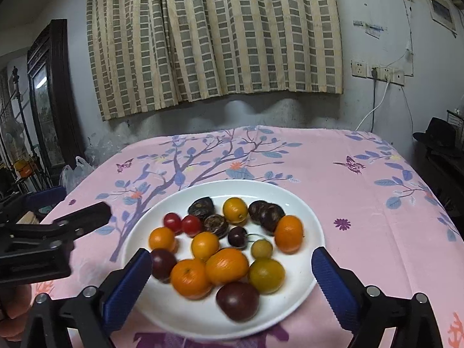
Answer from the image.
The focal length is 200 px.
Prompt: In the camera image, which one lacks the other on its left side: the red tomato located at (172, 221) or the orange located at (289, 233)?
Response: The red tomato.

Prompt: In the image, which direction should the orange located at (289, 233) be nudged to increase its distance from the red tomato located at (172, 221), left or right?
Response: Right.

